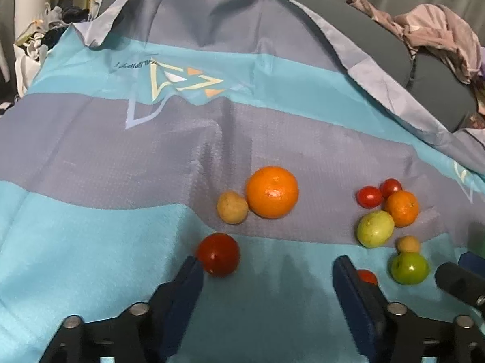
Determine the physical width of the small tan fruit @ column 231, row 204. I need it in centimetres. 2.6
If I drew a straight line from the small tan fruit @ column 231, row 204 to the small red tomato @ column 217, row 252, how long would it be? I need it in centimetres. 4.6
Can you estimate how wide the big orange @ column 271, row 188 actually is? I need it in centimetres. 4.5
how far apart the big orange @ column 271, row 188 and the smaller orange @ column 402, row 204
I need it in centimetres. 15.6
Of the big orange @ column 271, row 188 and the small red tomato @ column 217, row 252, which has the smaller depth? small red tomato
